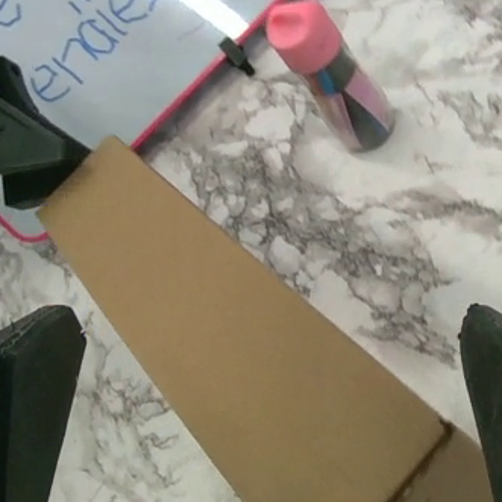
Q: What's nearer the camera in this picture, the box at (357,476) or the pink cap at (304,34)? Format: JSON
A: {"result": "box"}
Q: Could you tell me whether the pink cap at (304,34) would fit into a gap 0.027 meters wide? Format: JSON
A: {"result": false}
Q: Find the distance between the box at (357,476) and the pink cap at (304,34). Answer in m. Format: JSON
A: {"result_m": 0.304}
